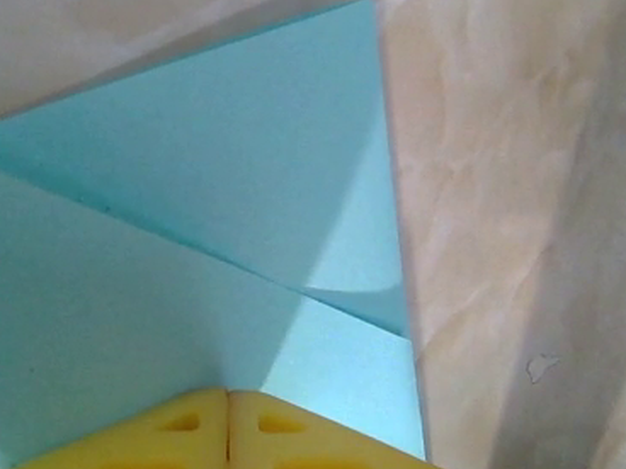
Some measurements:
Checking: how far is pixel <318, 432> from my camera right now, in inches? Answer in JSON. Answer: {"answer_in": 3.2}
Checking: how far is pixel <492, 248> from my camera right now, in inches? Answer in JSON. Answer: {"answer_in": 5.7}
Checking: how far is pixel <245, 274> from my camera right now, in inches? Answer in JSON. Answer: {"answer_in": 3.6}
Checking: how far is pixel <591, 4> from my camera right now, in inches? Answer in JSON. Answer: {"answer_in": 6.2}
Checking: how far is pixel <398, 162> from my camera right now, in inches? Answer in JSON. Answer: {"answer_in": 4.6}
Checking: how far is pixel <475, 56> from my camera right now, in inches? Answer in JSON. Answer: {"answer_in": 5.0}
